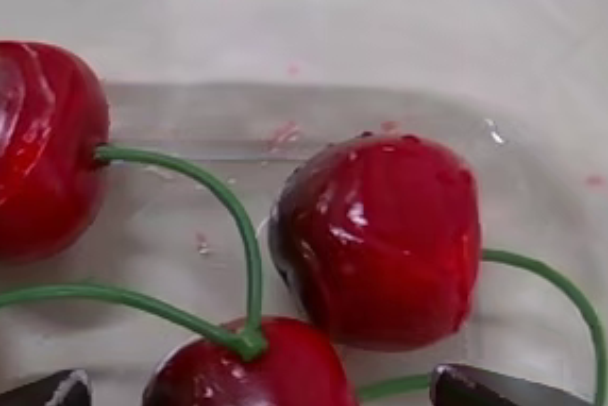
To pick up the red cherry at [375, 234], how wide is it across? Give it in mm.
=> About 30 mm.
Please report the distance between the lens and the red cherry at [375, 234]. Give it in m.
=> Approximately 0.113 m.
